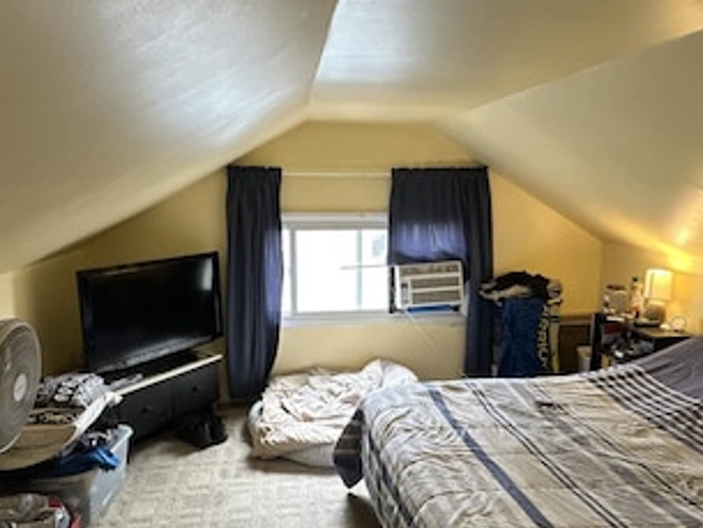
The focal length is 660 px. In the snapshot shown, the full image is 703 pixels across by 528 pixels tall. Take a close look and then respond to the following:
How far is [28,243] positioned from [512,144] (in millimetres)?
2481

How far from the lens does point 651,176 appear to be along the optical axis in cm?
282

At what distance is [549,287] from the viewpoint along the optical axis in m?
4.57

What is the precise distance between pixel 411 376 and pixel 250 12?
11.3ft

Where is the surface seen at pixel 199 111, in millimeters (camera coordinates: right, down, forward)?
(-445, -451, 2009)

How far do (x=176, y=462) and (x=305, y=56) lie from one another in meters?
2.55

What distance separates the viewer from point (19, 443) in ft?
9.06

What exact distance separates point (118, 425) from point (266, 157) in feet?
6.35

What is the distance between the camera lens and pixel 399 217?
4662 millimetres

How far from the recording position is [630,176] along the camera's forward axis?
298 centimetres

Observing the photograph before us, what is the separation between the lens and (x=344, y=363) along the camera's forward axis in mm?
4766

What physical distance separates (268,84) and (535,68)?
2.98ft

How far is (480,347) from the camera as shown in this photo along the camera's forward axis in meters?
4.75

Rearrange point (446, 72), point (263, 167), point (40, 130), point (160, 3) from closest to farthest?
point (160, 3) < point (40, 130) < point (446, 72) < point (263, 167)

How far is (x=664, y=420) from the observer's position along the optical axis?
2769 mm

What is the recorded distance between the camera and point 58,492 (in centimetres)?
299

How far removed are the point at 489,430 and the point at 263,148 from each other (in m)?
2.60

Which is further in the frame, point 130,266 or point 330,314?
point 330,314

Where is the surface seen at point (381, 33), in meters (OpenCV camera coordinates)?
(0.09, -0.67, 1.93)

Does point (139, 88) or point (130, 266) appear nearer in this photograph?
point (139, 88)

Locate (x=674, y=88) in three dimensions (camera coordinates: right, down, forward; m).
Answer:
(0.99, -0.53, 1.96)

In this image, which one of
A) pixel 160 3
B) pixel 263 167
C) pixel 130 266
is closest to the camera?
pixel 160 3

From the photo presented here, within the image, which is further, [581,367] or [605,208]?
[581,367]
